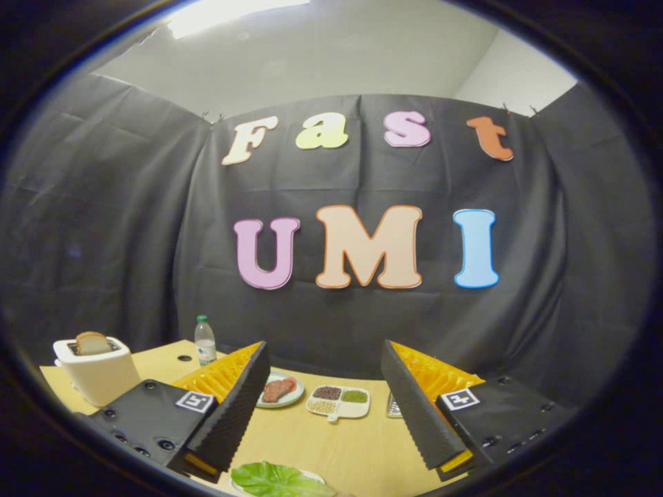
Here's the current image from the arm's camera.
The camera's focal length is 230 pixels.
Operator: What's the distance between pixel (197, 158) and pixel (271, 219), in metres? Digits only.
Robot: 0.724
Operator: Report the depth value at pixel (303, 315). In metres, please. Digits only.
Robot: 0.761
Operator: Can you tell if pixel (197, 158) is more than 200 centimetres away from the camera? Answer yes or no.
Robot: No.
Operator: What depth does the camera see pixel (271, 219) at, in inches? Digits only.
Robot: 33.1
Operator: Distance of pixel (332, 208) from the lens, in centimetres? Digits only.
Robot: 77.6
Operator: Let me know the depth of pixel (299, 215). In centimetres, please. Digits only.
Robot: 80.9
